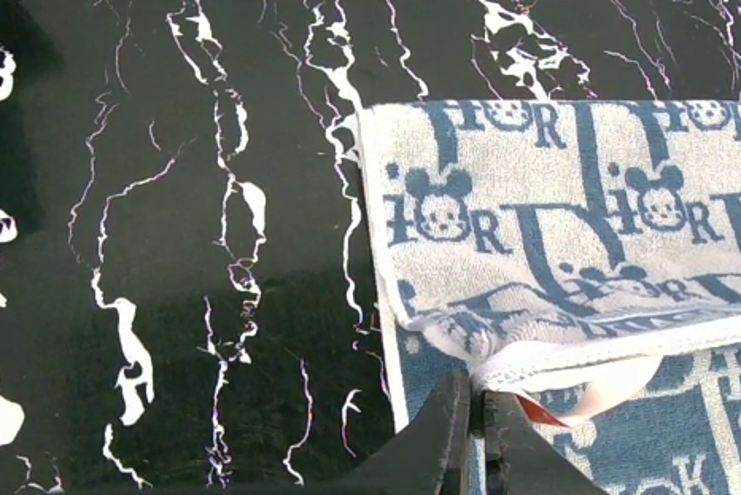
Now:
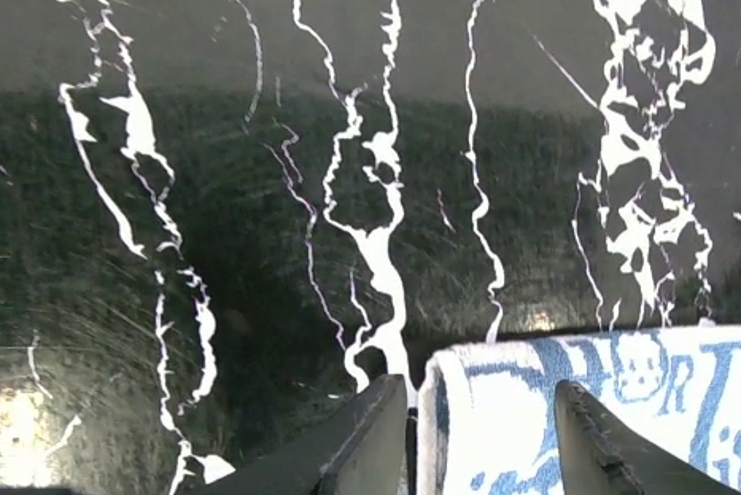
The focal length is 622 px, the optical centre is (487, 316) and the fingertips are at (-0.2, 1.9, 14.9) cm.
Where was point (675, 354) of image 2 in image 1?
[535, 103]
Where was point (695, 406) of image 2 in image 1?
[572, 142]
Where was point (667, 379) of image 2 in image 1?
[533, 117]
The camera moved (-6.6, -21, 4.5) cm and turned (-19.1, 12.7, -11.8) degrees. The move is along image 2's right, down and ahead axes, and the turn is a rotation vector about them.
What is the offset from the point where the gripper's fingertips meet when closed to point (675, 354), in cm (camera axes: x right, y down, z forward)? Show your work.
Same point in image 1: (535, 103)
Lens distortion: small
With the camera's turn undone = (535, 103) rotated by (19.1, -12.7, 11.8) degrees = (468, -166)
Disparity in y = -166 - 354 = -520 px
Pixels from centre = -166 - 316 = -482 px
Depth = (focal length * move down - pixels from centre * move ahead) / disparity = (622 * (-21) - (-482) * 4.5) / (-520) = (-13062 - (-2169)) / (-520) = -10893 / (-520) = 20.9 cm
Right of the camera = (x - centre x) * depth / focal length = (675 - 487) * 20.9 / 622 = 6.3 cm
Down from the camera = (y - centre y) * depth / focal length = (354 - 316) * 20.9 / 622 = 1.3 cm
From the fingertips = (right, down, depth) - fingertips = (6.3, 1.3, 20.9) - (-0.2, 1.9, 14.9) = (6.5, -0.6, 6.0) cm
Is that point where the fingertips would close? no
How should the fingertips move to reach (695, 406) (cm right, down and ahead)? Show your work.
Same point in image 1: (572, 142)
Lens distortion: small
With the camera's turn undone = (572, 142) rotated by (19.1, -12.7, 11.8) degrees = (498, -99)
Disparity in y = -99 - 406 = -505 px
Pixels from centre = -99 - 316 = -415 px
Depth = (focal length * move down - pixels from centre * move ahead) / disparity = (622 * (-21) - (-415) * 4.5) / (-505) = (-13062 - (-1867.5)) / (-505) = -11194.5 / (-505) = 22.2 cm
Right of the camera = (x - centre x) * depth / focal length = (695 - 487) * 22.2 / 622 = 7.4 cm
Down from the camera = (y - centre y) * depth / focal length = (406 - 316) * 22.2 / 622 = 3.2 cm
From the fingertips = (right, down, depth) - fingertips = (7.4, 3.2, 22.2) - (-0.2, 1.9, 14.9) = (7.6, 1.3, 7.3) cm
Is that point where the fingertips would close? no
